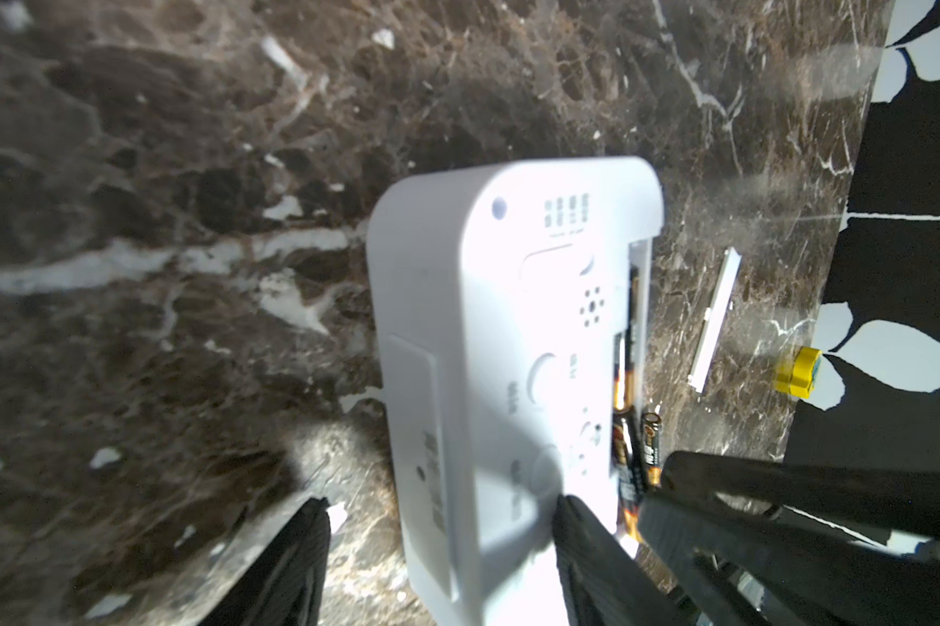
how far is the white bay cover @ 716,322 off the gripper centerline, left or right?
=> Right by 203 mm.
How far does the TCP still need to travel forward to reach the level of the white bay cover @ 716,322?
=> 166 mm.
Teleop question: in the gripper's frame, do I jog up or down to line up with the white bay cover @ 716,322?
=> Down.
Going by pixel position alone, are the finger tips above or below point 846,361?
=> Below.
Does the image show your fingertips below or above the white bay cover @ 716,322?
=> Below.
